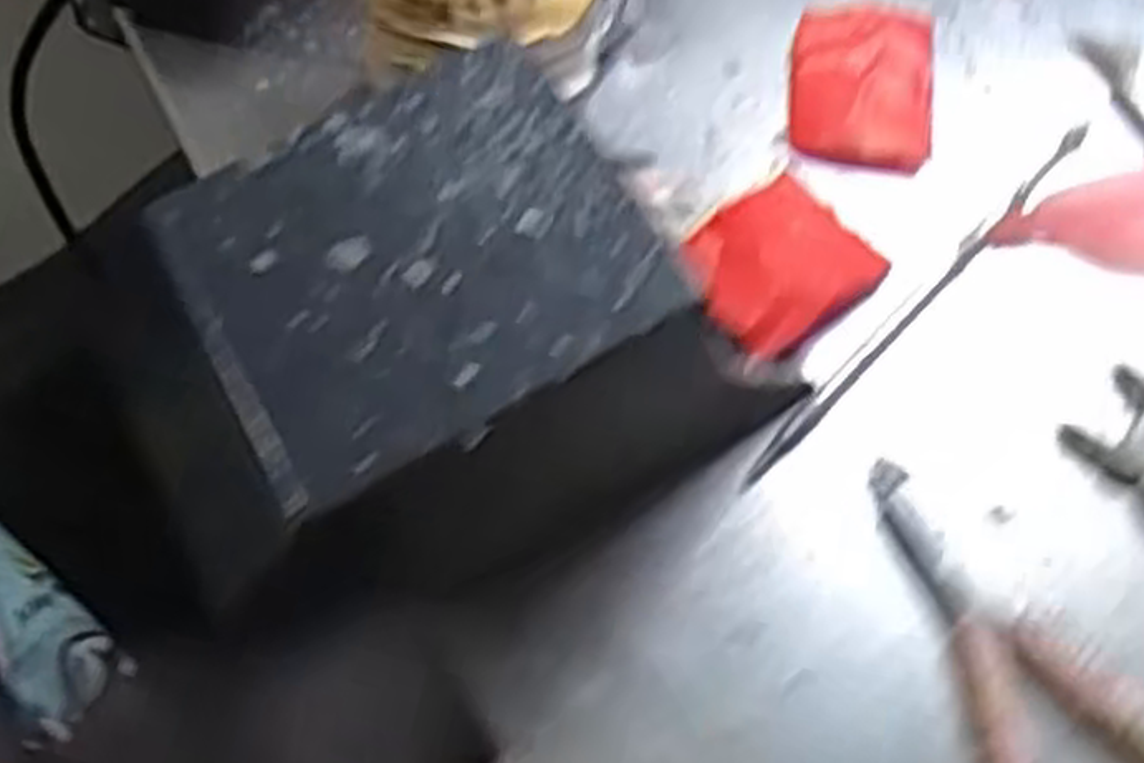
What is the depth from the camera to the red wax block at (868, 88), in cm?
38.1
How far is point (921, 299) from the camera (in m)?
0.35
